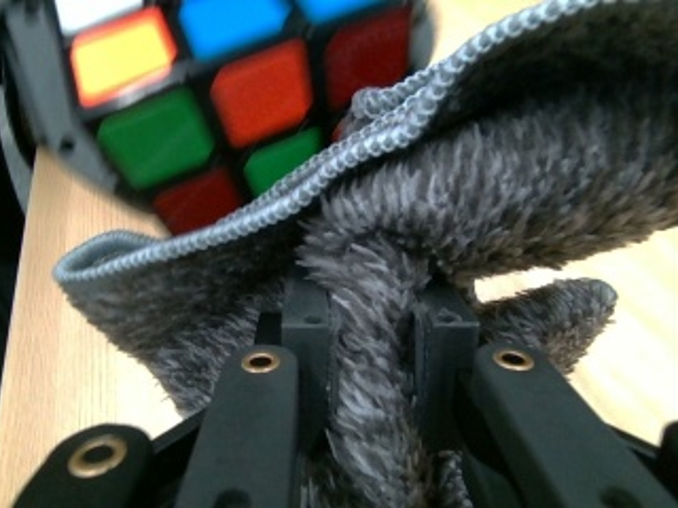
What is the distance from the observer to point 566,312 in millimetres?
102

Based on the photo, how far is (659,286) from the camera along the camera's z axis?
0.213m

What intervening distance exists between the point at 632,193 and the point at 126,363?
0.595 feet

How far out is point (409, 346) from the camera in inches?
3.25

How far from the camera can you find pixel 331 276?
0.282ft

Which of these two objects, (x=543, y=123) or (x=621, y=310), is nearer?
(x=543, y=123)

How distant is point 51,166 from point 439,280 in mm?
262

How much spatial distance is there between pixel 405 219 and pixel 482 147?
0.018 m

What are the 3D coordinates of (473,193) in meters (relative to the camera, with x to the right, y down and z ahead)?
(0.023, -0.010, 0.080)

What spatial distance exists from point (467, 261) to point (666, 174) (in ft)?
0.117

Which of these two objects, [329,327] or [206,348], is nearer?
[329,327]

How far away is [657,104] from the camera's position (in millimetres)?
76

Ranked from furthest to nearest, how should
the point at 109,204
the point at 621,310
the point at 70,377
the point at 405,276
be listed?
the point at 109,204
the point at 621,310
the point at 70,377
the point at 405,276

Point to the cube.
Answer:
(212, 96)

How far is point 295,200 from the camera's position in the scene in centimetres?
8.3

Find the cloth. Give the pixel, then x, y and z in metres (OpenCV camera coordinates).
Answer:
(380, 318), at (0.007, 0.011, 0.081)

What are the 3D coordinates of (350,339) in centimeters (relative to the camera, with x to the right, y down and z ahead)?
(0.2, 1.5, 8.0)

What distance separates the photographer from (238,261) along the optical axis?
9.0 cm

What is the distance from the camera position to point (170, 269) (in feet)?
0.284
